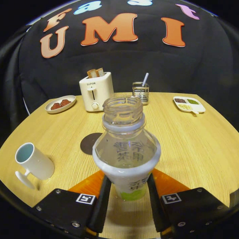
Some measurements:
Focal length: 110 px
Of the surface at (169, 139) and the divided snack dish near (189, 104), the one nearer the lens is the surface at (169, 139).
Of the wooden table near (197, 149) and the white toaster near (96, 91), the one nearer the lens is the wooden table.
Of the surface at (183, 139) and the surface at (58, 126), the one nearer the lens is the surface at (183, 139).
Of the surface at (194, 61) and the dark round coaster near (89, 143), the one nearer the lens is the dark round coaster near (89, 143).
Of the surface at (99, 108) and the surface at (84, 82), the one nearer the lens is the surface at (84, 82).
The camera depth at the surface at (179, 133) is 30 centimeters.
